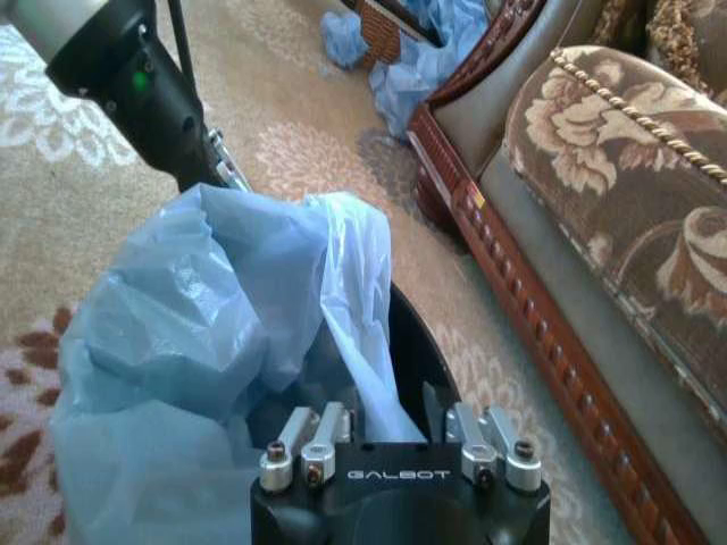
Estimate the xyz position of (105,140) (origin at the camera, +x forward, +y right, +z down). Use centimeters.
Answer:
(57.8, -41.3, -16.5)

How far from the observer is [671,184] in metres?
0.486

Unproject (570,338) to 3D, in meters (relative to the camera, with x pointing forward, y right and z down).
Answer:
(0.649, 0.360, 0.079)

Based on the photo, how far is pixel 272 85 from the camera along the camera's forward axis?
96.3 centimetres

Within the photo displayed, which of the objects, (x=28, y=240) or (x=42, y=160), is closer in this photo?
(x=28, y=240)

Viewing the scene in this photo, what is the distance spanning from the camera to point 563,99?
60.3cm

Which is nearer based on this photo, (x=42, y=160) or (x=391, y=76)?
(x=42, y=160)

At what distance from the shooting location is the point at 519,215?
0.743m

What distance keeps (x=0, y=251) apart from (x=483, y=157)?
0.808 m

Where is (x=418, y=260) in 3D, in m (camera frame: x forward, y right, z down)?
(0.859, 0.120, -0.033)

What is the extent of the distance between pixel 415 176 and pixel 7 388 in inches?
37.46

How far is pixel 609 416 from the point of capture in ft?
1.937

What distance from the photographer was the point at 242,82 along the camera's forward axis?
2.939ft

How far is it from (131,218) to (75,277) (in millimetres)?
107

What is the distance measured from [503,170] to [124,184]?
69.2cm

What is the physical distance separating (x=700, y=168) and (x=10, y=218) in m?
0.857

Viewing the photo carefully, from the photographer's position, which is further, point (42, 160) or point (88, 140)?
point (88, 140)

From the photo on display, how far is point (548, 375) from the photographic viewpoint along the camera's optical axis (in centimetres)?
67.2

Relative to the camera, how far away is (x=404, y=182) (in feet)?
3.453

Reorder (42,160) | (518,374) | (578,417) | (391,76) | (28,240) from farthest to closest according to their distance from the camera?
(391,76) > (518,374) > (578,417) > (42,160) > (28,240)

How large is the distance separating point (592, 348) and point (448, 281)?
326 mm

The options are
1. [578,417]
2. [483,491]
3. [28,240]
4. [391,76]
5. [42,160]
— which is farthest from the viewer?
[391,76]

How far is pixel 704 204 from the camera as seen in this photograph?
46.0 centimetres
